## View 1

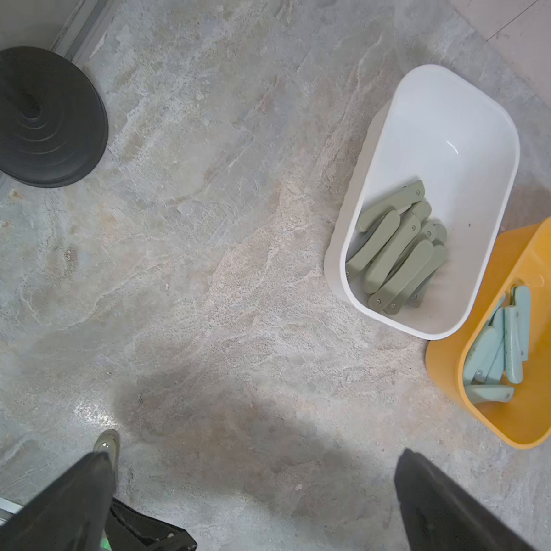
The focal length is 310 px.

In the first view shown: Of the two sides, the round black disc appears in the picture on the left.
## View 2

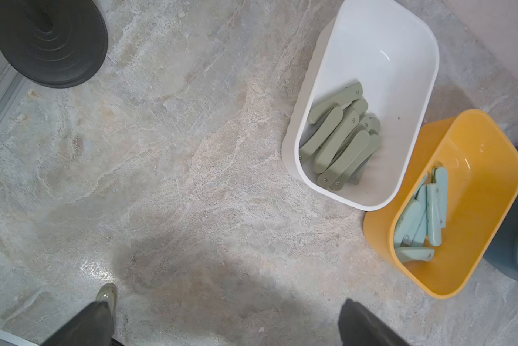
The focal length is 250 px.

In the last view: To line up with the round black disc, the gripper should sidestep left.
